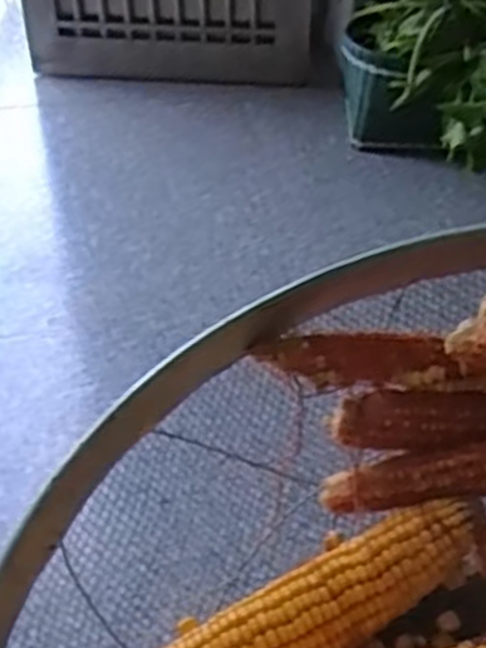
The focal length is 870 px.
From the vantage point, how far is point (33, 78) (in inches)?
75.85

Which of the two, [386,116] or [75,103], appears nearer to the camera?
[386,116]

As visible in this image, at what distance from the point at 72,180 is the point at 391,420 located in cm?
123.9

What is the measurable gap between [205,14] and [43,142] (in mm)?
427

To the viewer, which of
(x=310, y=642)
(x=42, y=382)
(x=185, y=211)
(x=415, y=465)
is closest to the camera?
(x=310, y=642)

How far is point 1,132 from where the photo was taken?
1767 mm

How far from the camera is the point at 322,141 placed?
66.23 inches

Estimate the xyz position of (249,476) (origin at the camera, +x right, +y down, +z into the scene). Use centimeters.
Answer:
(0.4, 8.5, 48.0)

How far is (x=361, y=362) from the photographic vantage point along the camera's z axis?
0.455 meters

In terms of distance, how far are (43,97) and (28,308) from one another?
72.2cm

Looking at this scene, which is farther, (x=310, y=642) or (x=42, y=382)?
(x=42, y=382)

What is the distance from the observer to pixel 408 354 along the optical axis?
460 mm

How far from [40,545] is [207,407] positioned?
0.115 meters

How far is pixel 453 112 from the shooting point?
147.5 centimetres

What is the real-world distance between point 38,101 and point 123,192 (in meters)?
0.441

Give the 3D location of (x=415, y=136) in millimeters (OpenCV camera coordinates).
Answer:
(315, -340, 1630)

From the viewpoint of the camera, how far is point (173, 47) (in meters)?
1.857

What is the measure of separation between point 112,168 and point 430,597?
50.95 inches

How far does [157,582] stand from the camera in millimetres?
477

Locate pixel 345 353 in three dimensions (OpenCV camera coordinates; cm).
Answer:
(5.4, 1.6, 45.6)

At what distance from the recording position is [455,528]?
0.421 meters

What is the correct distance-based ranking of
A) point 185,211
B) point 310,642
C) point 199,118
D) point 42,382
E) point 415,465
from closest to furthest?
point 310,642, point 415,465, point 42,382, point 185,211, point 199,118

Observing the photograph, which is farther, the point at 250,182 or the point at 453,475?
the point at 250,182
